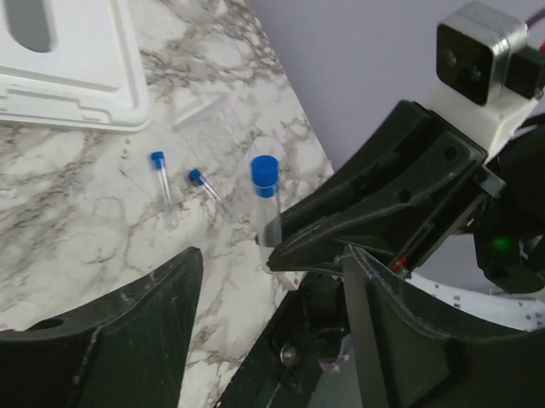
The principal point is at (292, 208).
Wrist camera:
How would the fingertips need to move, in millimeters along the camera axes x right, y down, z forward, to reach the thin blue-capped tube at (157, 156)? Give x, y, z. (-135, -73, 240)
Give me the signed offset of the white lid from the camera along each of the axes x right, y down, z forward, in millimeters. (-199, -111, 335)
